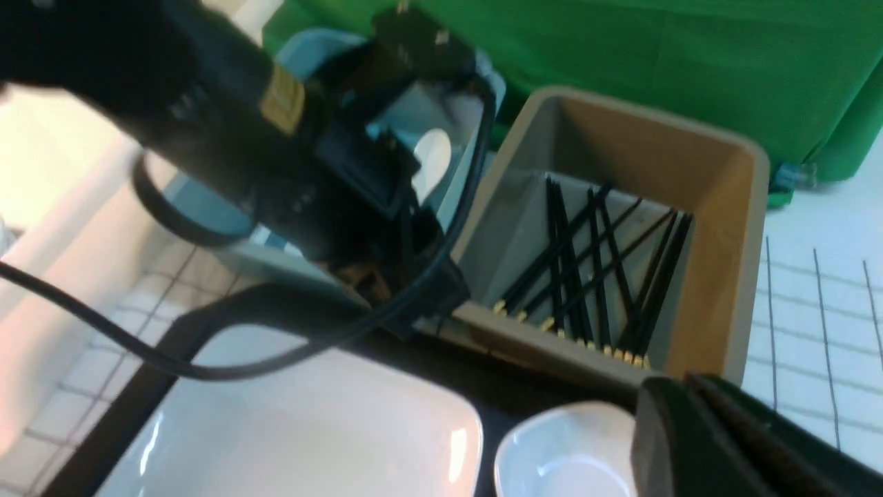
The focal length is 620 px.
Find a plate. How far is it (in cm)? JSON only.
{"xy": [339, 426], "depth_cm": 47.3}
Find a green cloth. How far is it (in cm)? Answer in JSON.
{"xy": [761, 66], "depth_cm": 56.1}
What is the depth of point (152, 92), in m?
0.218
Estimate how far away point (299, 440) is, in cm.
46.6
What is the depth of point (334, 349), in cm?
50.4
